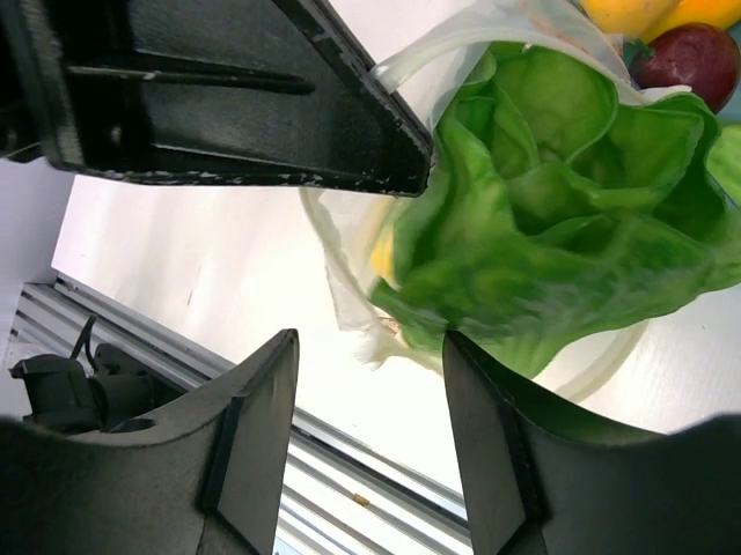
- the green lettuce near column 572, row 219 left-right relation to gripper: right
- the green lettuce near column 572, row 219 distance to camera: 12.4 cm
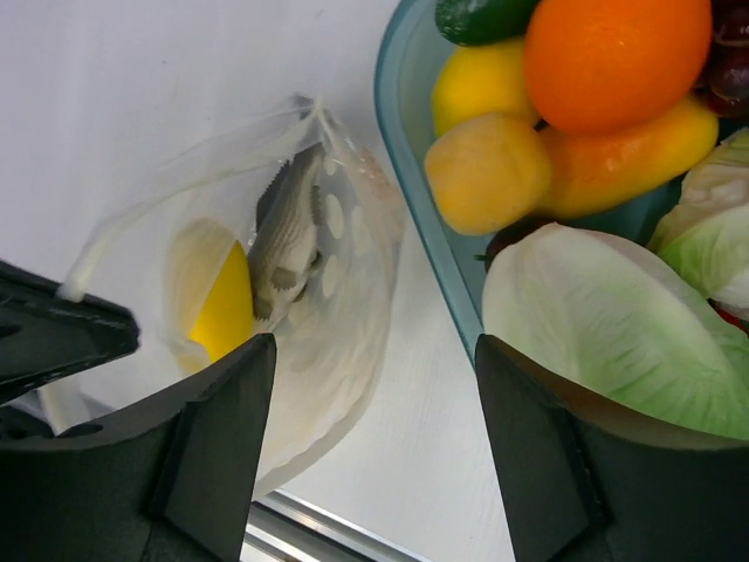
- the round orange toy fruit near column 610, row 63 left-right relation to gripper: right
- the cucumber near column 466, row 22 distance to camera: 23.2 cm
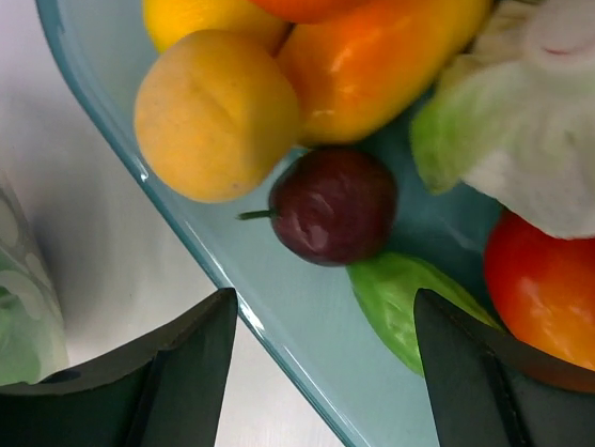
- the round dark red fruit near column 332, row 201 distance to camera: 18.1 cm
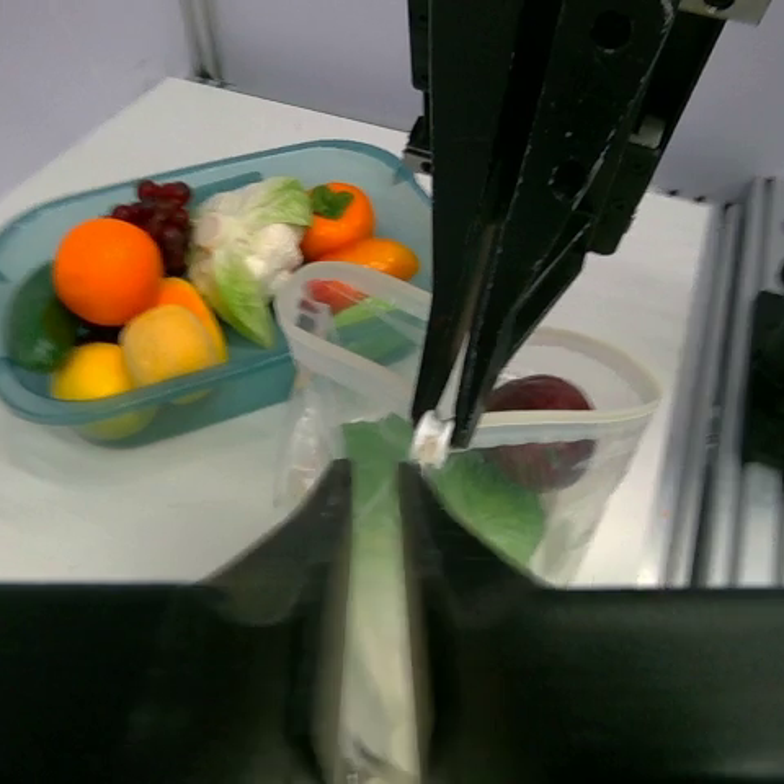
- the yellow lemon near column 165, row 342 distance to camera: 42.0 cm
